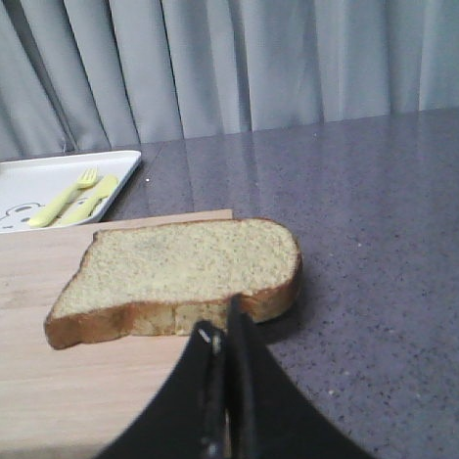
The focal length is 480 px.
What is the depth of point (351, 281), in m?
0.315
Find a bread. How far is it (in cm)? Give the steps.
Location: (147, 281)
Edge pixels: (63, 291), (301, 264)
Apparent size = sqrt((301 - 63)^2 + (291 - 264)^2) = 240 px
Physical size ≈ 13.9 cm
Distance = focal length * physical size / apparent size = 480 * 13.9 / 240 = 27.8 cm
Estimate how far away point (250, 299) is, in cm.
25.3
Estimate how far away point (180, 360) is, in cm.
9.2
